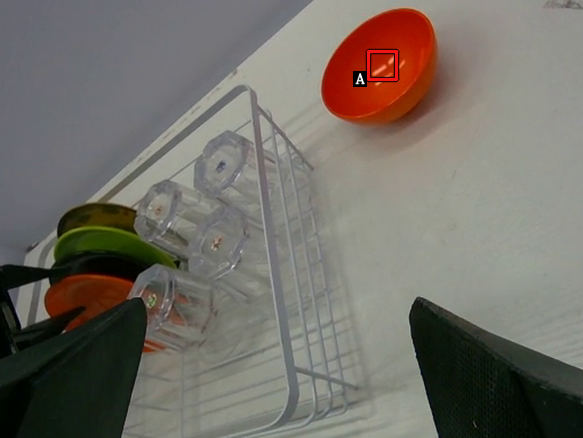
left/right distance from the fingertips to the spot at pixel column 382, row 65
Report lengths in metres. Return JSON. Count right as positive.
{"right_m": 0.102}

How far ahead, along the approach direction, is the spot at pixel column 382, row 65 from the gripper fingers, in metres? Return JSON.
{"answer_m": 0.329}

